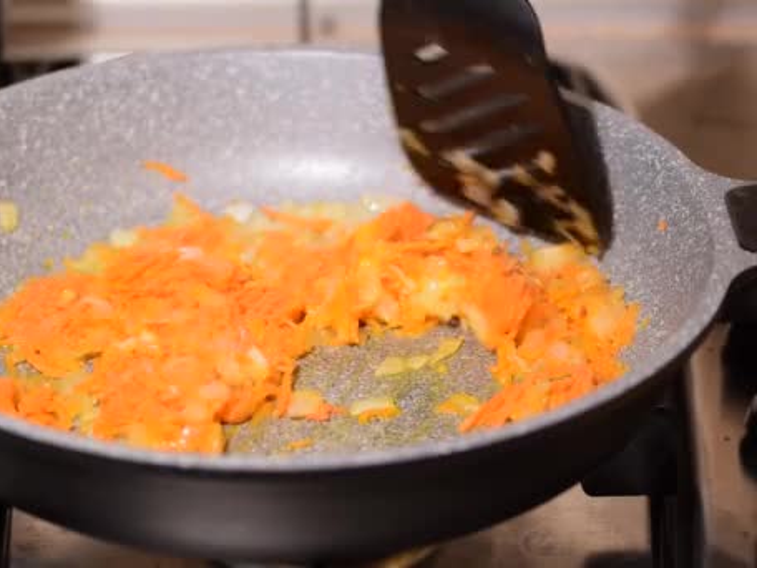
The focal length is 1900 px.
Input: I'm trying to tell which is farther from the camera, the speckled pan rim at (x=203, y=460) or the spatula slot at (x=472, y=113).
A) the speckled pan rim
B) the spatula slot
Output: B) the spatula slot
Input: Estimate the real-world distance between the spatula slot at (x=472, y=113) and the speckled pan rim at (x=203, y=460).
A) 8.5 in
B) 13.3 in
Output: A) 8.5 in
